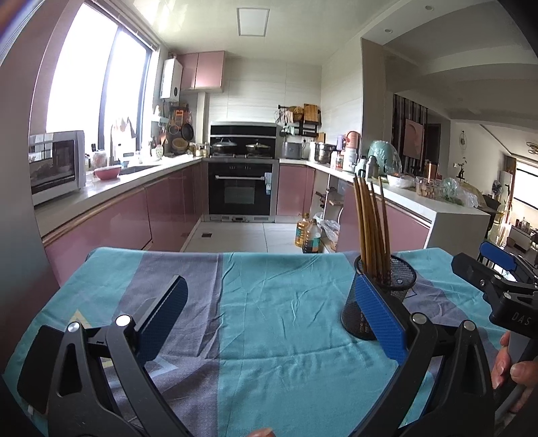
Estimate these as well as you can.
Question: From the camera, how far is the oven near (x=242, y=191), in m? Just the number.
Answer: 2.43

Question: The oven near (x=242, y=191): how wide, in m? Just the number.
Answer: 0.83

